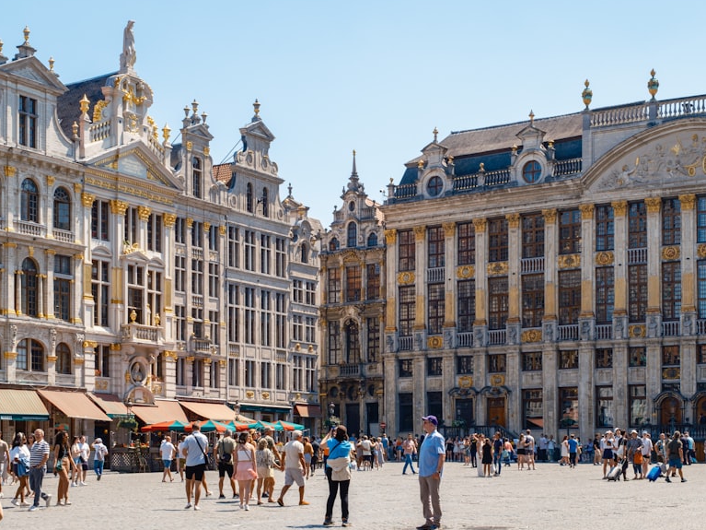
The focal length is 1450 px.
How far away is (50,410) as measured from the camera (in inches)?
2396

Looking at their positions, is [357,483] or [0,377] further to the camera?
[0,377]

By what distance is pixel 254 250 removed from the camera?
77.1 m

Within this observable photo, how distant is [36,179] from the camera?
6220 centimetres

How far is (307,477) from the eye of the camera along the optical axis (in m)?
45.2

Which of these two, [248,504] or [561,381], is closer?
[248,504]

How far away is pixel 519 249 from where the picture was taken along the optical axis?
76.9 meters

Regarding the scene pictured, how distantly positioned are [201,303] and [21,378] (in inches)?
537

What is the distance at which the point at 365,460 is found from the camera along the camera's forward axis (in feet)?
205

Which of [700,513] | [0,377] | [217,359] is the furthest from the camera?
[217,359]

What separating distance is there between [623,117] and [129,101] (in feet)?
83.7

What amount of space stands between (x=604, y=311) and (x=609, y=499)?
41227 mm

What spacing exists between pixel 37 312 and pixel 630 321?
97.9 feet

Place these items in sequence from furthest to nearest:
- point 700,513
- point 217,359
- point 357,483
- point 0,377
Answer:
point 217,359
point 0,377
point 357,483
point 700,513

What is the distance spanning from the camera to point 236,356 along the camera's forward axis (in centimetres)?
7510

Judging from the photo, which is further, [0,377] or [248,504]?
[0,377]

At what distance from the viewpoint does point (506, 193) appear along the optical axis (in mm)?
77017

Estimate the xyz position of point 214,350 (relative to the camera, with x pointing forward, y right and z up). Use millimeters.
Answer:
(73167, -6979, -4327)

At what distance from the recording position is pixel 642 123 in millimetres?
73916

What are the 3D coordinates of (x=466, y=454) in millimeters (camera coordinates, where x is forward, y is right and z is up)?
(68165, 5337, -8938)

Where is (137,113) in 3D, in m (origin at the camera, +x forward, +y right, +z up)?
(69.05, -10.27, 7.20)

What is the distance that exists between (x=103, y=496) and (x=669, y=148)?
43.8 m

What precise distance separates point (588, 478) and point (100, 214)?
93.8 feet
